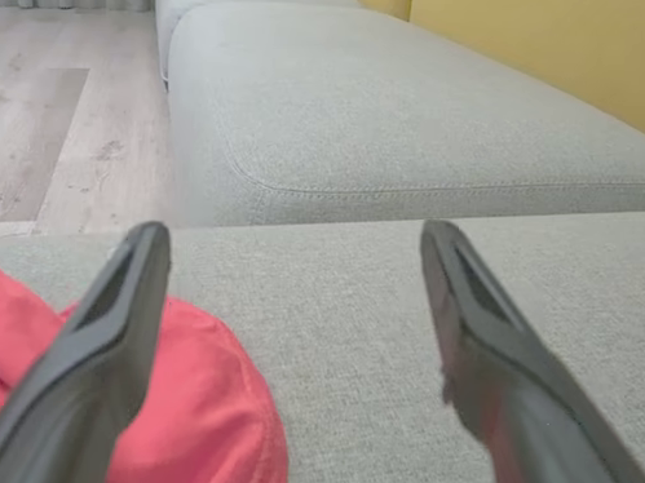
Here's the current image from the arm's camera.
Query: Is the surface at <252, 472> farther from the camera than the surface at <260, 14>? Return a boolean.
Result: false
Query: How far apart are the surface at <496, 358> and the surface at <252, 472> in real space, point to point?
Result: About 15.0 centimetres apart.
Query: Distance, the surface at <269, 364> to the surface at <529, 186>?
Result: Roughly 43.8 centimetres.
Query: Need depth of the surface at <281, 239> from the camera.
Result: 39.0 centimetres from the camera.
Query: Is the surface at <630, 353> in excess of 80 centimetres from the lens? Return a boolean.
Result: false
